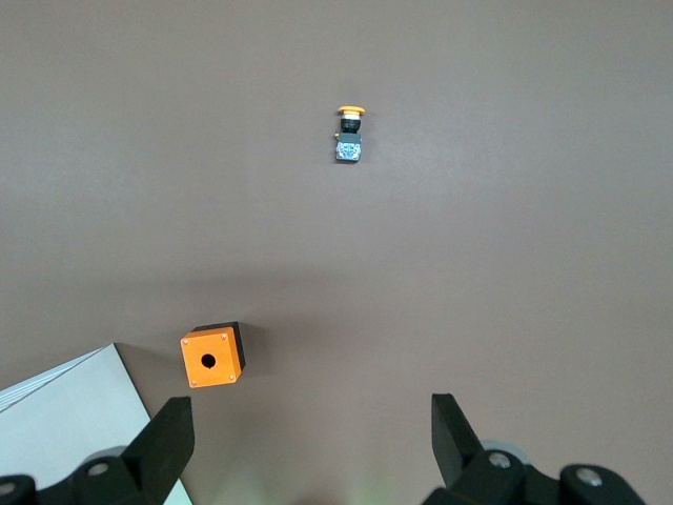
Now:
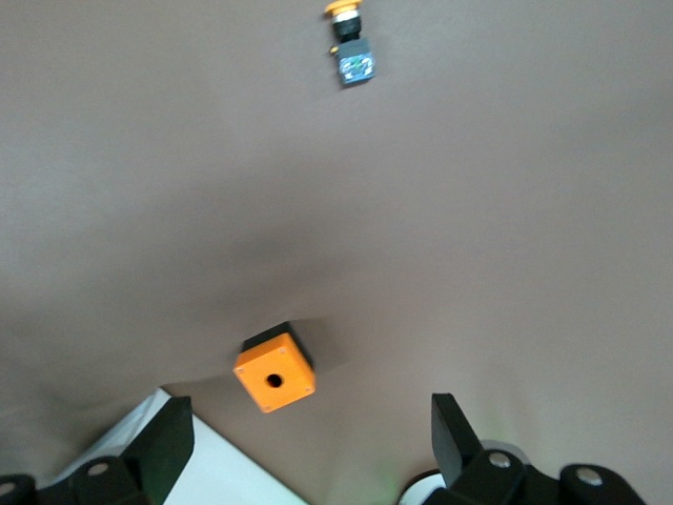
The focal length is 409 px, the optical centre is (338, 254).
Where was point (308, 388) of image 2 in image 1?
[231, 377]
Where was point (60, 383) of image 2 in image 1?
[35, 312]
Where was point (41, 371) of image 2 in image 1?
[25, 297]
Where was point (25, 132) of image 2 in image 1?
[108, 118]
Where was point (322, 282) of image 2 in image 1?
[274, 298]
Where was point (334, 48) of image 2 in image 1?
[337, 134]
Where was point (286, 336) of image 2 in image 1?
[231, 328]
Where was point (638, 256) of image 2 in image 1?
[526, 361]
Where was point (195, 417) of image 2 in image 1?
[130, 380]
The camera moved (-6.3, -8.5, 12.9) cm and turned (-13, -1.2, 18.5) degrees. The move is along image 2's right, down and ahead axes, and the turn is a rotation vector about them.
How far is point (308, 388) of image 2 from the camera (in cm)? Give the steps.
In image 1: (231, 377)
Lens distortion: small
Corrected for the turn = (231, 377) rotated by (13, 1.2, -18.5) degrees = (273, 306)
Parallax in y = 306 − 388 = -82 px
Pixels from centre = 306 − 254 = 52 px
Depth = (focal length × move down − pixels from centre × move ahead) ÷ parallax = (409 × (-8.5) − 52 × 12.9) ÷ (-82) = (-3476.5 − 670.8) ÷ (-82) = -4147.3 ÷ (-82) = 50.6 cm
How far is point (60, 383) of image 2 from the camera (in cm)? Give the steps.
In image 1: (35, 312)
Lens distortion: small
Corrected for the turn = (35, 312) rotated by (13, 1.2, -18.5) degrees = (75, 308)
Parallax in y = 308 − 383 = -75 px
Pixels from centre = 308 − 254 = 54 px
Depth = (focal length × move down − pixels from centre × move ahead) ÷ parallax = (409 × (-8.5) − 54 × 12.9) ÷ (-75) = (-3476.5 − 696.6) ÷ (-75) = -4173.1 ÷ (-75) = 55.6 cm
